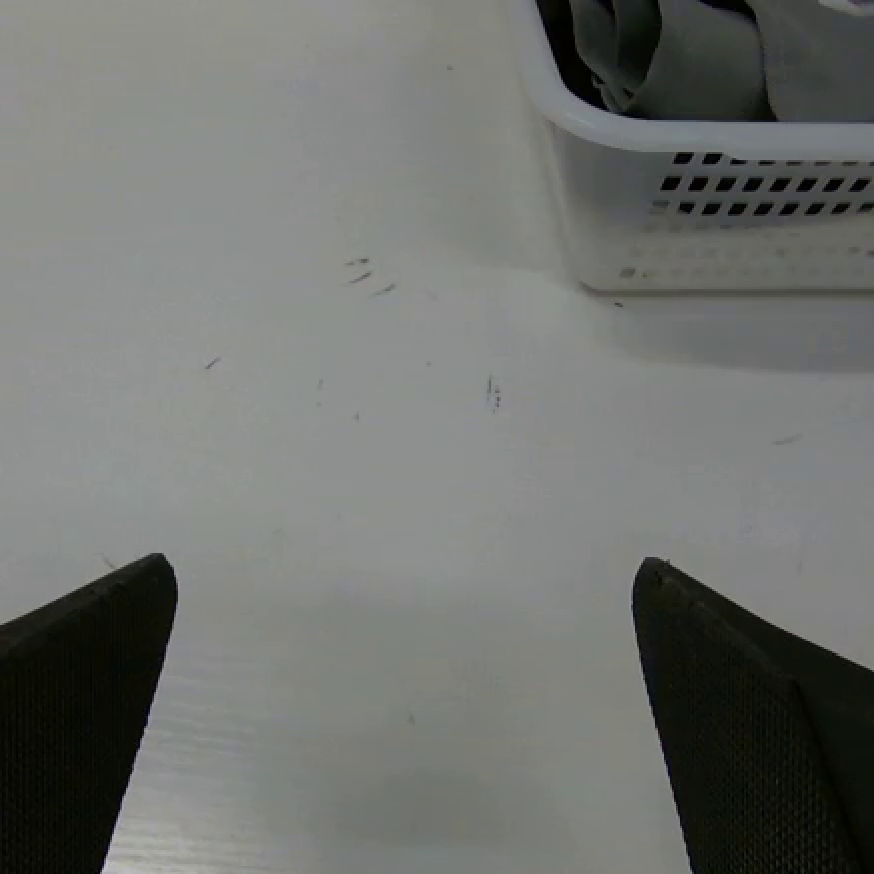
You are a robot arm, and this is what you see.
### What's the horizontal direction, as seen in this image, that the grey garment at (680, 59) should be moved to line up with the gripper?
left

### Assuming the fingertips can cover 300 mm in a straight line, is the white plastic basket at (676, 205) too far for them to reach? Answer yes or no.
no

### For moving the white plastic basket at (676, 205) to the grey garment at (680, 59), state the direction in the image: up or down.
up

